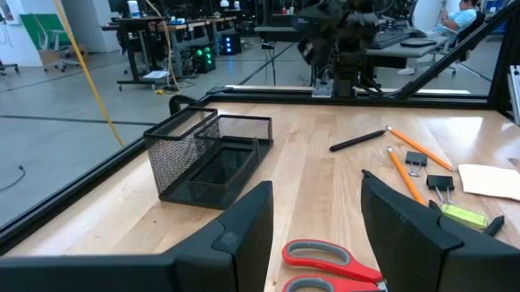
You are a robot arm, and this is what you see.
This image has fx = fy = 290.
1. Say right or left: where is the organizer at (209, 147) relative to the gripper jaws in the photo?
Left.
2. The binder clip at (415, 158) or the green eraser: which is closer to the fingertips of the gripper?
The green eraser.
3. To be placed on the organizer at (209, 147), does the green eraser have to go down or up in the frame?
Up.
